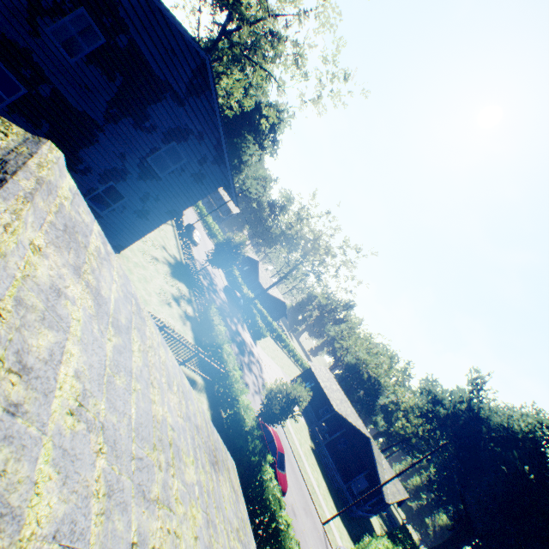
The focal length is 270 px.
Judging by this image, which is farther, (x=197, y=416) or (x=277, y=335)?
(x=277, y=335)

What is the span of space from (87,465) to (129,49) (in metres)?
14.4

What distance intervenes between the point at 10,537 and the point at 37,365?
512 millimetres

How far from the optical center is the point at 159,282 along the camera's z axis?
69.2 ft

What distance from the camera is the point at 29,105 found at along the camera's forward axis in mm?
10523

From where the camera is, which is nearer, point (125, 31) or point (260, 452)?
point (125, 31)

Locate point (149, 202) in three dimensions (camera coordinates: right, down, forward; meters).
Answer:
(-6.47, -3.71, 14.22)

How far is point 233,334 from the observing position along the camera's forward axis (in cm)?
3209

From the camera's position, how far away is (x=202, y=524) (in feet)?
7.93

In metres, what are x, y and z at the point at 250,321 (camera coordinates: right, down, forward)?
(-4.22, 8.06, 47.34)

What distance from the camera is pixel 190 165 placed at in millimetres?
13953

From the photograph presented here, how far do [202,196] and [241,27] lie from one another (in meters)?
24.9

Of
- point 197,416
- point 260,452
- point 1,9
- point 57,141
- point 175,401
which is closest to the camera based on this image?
point 175,401

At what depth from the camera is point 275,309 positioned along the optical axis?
68.2 metres

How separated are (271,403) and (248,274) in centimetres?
5328

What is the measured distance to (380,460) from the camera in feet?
122

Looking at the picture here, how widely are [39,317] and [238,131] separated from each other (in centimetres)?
5286

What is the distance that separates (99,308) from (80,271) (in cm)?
27

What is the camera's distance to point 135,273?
720 inches

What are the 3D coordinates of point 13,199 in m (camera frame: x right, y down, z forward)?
(-1.16, -0.33, 1.22)

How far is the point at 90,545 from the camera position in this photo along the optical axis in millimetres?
1009

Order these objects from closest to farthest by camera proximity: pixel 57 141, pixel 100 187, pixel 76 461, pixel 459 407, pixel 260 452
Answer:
pixel 76 461
pixel 57 141
pixel 100 187
pixel 260 452
pixel 459 407
